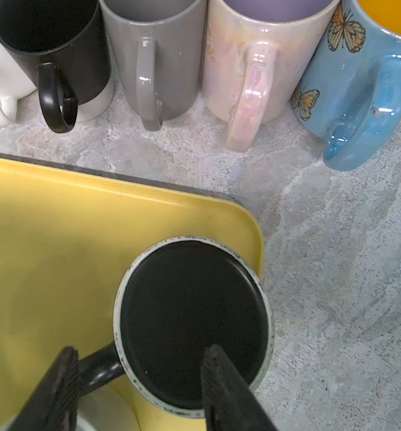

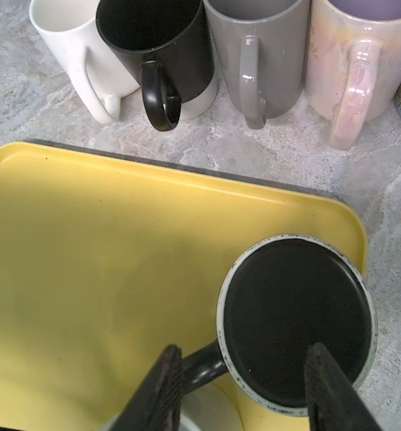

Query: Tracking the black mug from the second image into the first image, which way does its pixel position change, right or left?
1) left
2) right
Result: 1
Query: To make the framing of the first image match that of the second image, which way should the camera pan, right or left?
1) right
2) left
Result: 2
